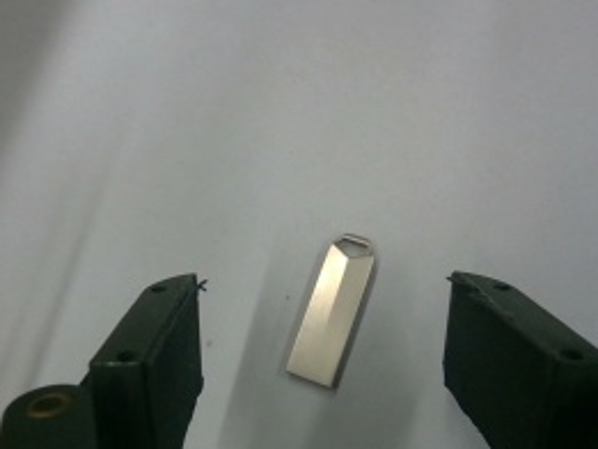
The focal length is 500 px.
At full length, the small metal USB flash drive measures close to 3.9 cm.
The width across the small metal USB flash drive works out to 1.3 cm.
